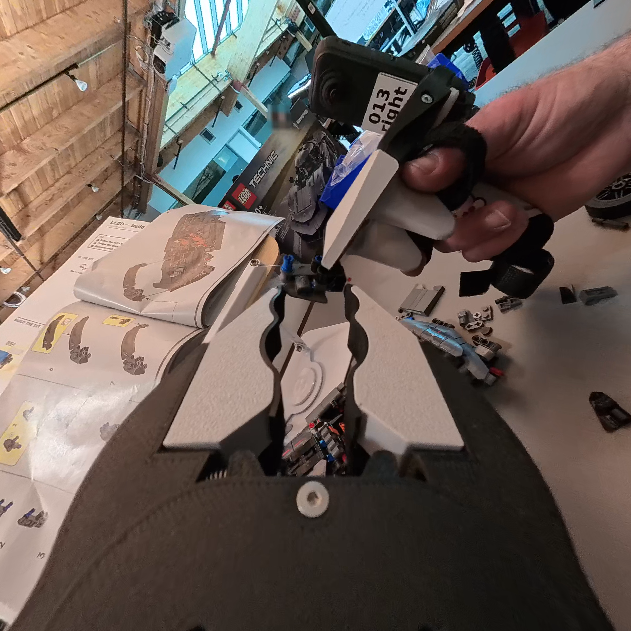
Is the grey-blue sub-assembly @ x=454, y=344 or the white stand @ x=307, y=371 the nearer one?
The grey-blue sub-assembly
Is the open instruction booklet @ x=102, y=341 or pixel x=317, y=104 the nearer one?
Pixel x=317, y=104
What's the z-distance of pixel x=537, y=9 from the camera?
Roughly 161.1 centimeters
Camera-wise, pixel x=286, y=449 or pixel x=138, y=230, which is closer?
Pixel x=286, y=449
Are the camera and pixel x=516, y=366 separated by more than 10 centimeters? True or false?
True
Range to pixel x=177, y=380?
Roughly 7.9 centimeters
